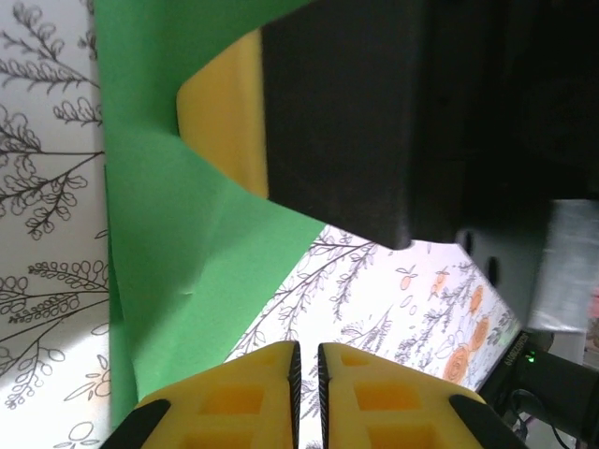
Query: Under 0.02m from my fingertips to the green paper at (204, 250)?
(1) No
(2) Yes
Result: (1) No
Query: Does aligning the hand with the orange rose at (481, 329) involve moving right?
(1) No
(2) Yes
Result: (2) Yes
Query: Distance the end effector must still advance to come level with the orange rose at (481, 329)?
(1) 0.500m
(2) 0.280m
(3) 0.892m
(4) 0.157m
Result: (4) 0.157m
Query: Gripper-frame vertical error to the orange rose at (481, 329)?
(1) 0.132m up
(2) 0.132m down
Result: (2) 0.132m down
